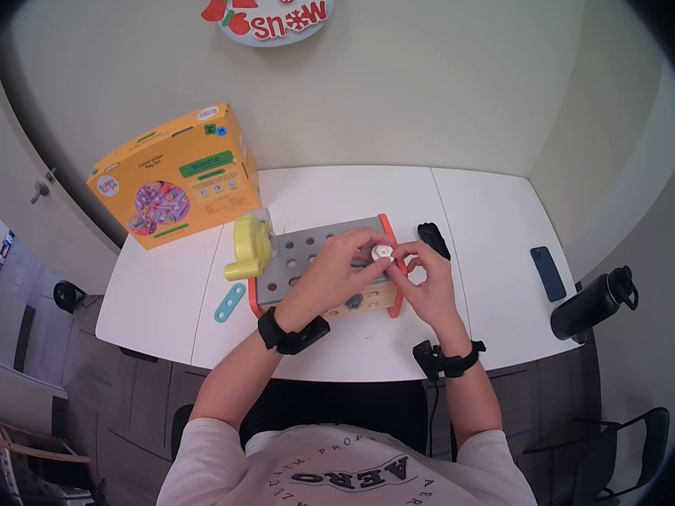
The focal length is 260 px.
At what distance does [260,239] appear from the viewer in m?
0.307

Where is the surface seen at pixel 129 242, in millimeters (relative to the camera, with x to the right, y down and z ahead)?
(-679, -40, 652)

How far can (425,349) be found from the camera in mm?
378

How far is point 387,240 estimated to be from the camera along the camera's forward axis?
0.346 meters

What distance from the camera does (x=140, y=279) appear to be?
22.42 inches

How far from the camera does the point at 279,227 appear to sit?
25.68 inches

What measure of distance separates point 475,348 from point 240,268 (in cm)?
34.7

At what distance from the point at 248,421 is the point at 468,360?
508 millimetres

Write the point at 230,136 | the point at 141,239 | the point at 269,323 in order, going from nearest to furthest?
the point at 269,323 < the point at 230,136 < the point at 141,239

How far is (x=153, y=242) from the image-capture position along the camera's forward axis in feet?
2.043

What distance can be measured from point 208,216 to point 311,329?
1.532 ft

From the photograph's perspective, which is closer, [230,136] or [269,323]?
[269,323]

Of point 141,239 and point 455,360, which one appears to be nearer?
point 455,360

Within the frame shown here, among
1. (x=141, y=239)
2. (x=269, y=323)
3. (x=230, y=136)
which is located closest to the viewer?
(x=269, y=323)

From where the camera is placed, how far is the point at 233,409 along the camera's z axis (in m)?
0.288

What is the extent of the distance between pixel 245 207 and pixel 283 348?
44.0cm

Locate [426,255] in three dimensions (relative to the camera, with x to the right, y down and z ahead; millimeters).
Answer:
(116, 3, 325)

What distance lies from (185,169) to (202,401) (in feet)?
1.571

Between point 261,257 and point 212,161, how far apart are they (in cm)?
34.7

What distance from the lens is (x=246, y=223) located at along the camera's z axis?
287 millimetres

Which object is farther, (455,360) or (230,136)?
(230,136)

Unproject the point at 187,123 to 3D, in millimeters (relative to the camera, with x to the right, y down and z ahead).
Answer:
(-305, -270, 423)

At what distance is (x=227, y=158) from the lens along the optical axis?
51.3cm
